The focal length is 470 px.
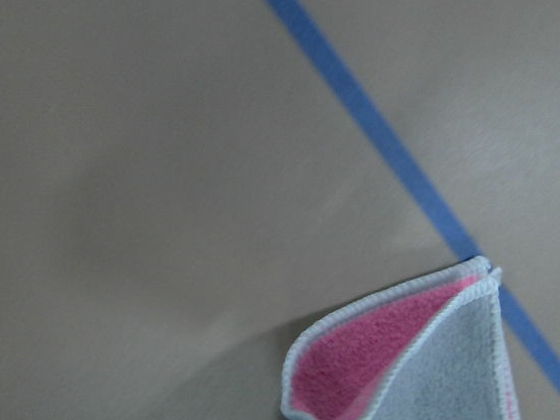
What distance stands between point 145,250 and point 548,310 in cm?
17.4

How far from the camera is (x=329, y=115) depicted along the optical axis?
179mm

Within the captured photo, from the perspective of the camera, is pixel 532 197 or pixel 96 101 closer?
pixel 96 101

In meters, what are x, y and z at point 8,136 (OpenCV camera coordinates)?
(-0.090, -0.024, 0.157)

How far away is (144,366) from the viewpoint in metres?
0.172

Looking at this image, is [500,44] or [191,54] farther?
[500,44]

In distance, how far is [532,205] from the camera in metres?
0.200

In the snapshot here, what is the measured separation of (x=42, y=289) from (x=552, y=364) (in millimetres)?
214

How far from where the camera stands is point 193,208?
171 millimetres

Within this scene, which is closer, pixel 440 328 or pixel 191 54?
pixel 191 54

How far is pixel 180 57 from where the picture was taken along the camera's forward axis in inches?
6.54

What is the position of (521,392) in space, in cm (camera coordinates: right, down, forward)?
(10.8, 8.2, 20.6)

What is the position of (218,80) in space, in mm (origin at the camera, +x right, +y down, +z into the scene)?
(-22, -47, 169)

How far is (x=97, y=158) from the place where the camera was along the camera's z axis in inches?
6.44

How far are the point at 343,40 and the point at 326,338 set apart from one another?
0.378 feet

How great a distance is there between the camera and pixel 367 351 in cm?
18.5

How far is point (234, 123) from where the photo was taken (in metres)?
0.172

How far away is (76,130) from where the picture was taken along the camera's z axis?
16.1 centimetres

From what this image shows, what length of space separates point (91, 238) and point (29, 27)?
0.238ft

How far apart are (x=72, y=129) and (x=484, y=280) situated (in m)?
0.170
